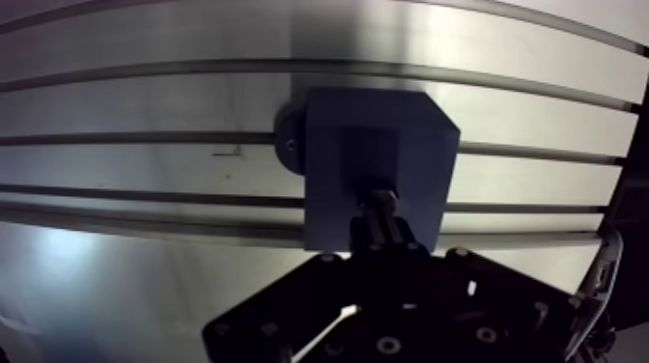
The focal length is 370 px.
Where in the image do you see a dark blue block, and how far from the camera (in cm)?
(377, 145), 17.2 cm

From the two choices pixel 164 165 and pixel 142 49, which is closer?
pixel 142 49

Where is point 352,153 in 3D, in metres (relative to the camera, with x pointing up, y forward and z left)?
(0.015, 0.174, -0.020)

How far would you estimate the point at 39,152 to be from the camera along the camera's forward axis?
0.26 m

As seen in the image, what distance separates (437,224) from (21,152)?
1.099ft

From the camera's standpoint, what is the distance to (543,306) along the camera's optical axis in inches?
3.78

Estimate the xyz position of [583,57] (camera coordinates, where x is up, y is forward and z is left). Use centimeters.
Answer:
(9.3, 20.3, -19.8)

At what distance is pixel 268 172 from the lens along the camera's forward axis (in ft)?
0.85

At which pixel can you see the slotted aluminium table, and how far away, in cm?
[145,96], 23.2 cm

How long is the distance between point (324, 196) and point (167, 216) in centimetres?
15.8

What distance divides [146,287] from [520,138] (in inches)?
13.23

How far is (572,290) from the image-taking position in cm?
29.7

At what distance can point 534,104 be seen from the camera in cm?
22.5

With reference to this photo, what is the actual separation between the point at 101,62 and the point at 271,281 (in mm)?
214

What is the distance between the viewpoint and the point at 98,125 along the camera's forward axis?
0.24 meters

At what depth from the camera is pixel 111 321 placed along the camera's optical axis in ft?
1.11

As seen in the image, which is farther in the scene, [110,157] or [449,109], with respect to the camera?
[110,157]

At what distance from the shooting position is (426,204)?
0.18 m

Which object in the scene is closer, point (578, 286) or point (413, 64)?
point (413, 64)
